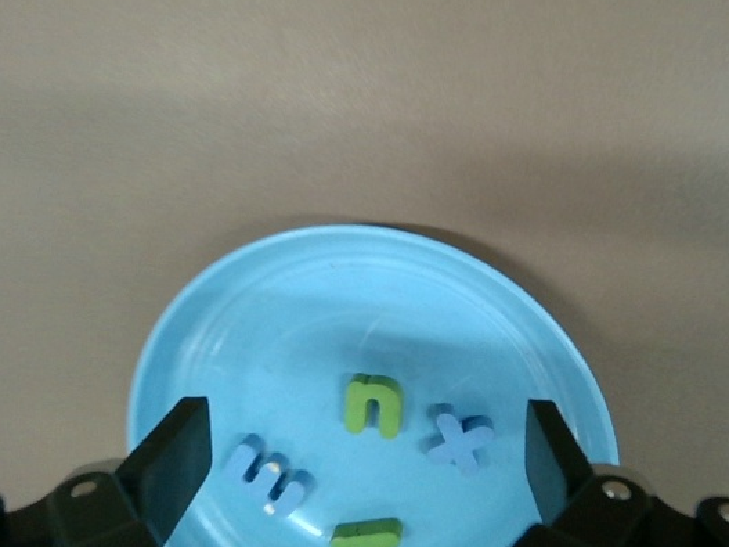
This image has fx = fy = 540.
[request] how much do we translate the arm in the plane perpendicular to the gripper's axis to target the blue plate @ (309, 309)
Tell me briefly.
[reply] 2.9 centimetres left and 2.1 centimetres up.
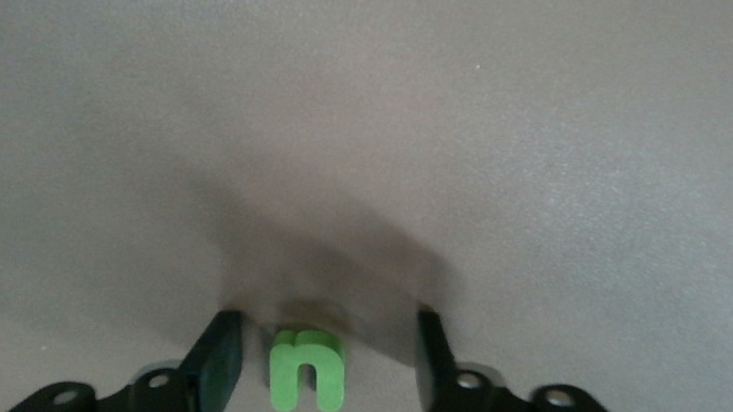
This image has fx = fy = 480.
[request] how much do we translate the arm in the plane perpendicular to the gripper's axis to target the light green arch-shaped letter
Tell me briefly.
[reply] 0.3 centimetres left and 0.9 centimetres up.
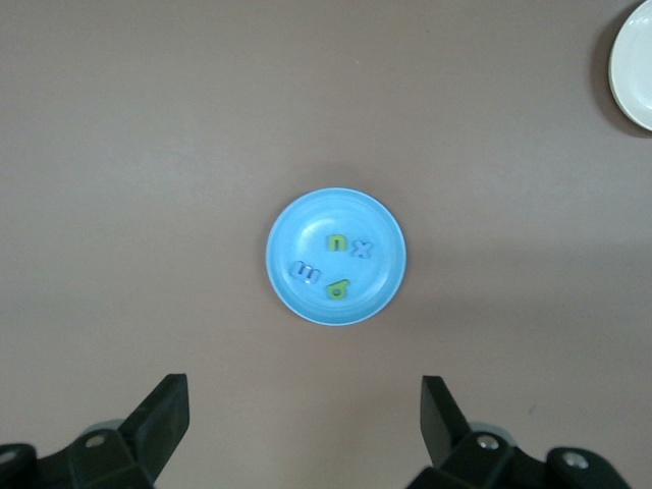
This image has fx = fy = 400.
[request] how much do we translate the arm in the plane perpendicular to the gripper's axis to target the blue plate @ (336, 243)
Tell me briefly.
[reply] 2.0 centimetres right and 3.2 centimetres up.
